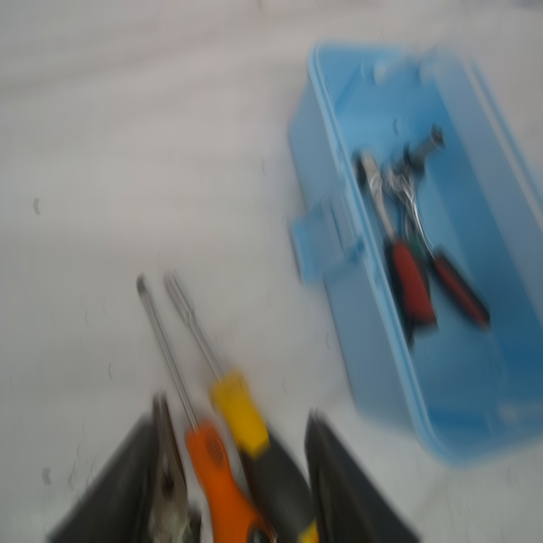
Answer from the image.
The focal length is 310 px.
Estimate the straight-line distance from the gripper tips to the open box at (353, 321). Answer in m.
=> 0.140 m.
